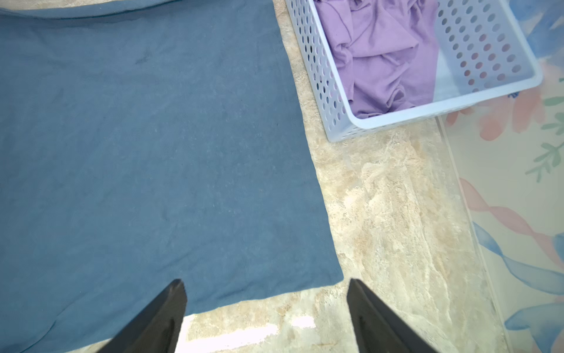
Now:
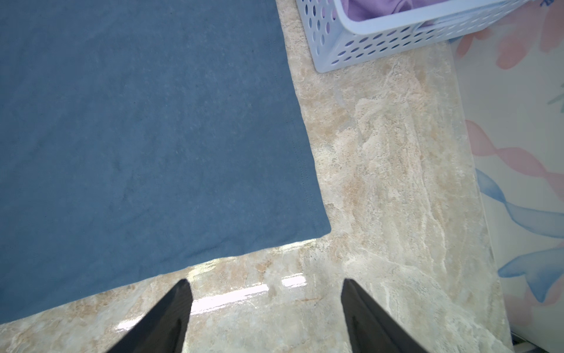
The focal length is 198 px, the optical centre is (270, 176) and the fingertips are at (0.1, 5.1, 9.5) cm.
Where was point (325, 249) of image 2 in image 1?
[338, 295]
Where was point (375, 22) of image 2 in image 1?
[374, 120]
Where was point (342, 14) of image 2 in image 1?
[350, 113]
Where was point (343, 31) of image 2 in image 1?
[350, 124]
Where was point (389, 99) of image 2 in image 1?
[389, 163]
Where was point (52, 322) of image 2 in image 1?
out of view
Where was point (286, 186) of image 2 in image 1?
[304, 237]
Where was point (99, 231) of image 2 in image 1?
[145, 272]
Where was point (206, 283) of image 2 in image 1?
[233, 323]
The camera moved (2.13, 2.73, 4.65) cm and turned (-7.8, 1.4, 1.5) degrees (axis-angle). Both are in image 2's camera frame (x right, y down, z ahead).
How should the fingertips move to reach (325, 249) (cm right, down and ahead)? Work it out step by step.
Match in image 1: (338, 295)
Lens distortion: small, but non-square pixels can throw off triangulation
Depth by eye ≈ 22.9 cm
Right of the camera ≈ 6.4 cm
Down from the camera ≈ 7.8 cm
Offset = (right, down, depth) − fingertips = (6.4, 7.8, 22.9) − (0.1, 5.1, 9.5) = (6.3, 2.7, 13.4) cm
Between the fingers? no
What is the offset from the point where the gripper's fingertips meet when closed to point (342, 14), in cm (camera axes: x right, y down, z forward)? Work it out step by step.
Match in image 1: (350, 113)
Lens distortion: small
Corrected for the turn = (350, 113) rotated by (7.8, -1.4, -1.5) degrees = (347, 80)
Parallax in y = 80 − 14 = 66 px
Pixels from centre = 80 − 176 = -96 px
Depth = (focal length × move down − pixels from centre × move ahead) ÷ parallax = (198 × 2.73 − (-96) × 4.65) ÷ 66 = (540.54 − (-446.4)) ÷ 66 = 986.94 ÷ 66 = 15.0 cm
Right of the camera ≈ 5.5 cm
Down from the camera ≈ -11.5 cm
Offset = (right, down, depth) − fingertips = (5.5, -11.5, 15.0) − (0.1, 5.1, 9.5) = (5.4, -16.6, 5.5) cm
Between the fingers? no
